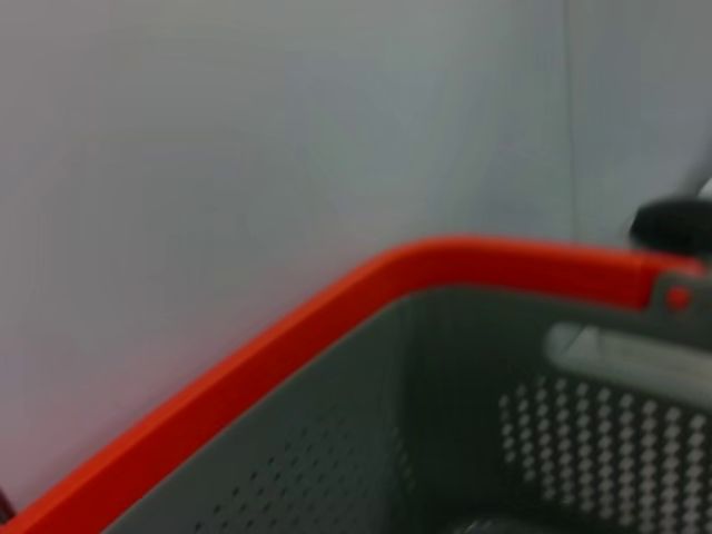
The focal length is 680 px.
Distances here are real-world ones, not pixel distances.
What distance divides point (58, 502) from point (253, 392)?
3.28 inches

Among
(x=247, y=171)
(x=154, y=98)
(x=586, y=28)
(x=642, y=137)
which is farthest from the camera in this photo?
(x=642, y=137)

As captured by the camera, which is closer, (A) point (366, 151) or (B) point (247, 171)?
(B) point (247, 171)

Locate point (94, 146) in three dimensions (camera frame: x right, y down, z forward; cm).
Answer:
(-8.7, -4.3, 23.2)

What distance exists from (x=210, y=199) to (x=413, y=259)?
106 mm

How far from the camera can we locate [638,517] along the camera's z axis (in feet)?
1.129

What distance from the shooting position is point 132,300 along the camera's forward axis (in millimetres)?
257

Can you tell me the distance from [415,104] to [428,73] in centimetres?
1.8

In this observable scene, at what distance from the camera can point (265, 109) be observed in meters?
0.281

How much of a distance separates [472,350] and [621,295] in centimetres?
8.4

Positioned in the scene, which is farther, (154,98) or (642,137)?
(642,137)

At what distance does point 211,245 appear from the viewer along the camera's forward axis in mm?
278

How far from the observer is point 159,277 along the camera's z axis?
263 mm

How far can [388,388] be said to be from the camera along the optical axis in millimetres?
346

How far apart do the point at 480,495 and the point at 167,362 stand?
0.212 metres

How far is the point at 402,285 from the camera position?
332 mm

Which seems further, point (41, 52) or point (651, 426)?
point (651, 426)

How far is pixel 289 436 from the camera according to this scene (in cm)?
30.2

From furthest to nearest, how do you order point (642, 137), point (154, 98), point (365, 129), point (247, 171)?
point (642, 137) > point (365, 129) > point (247, 171) > point (154, 98)

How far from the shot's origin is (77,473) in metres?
0.237

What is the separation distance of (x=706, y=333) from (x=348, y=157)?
6.71 inches

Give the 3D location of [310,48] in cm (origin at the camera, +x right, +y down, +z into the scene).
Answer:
(-1.6, -9.6, 29.2)

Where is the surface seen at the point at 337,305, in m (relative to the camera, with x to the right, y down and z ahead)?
(-0.005, 0.015, 0.309)
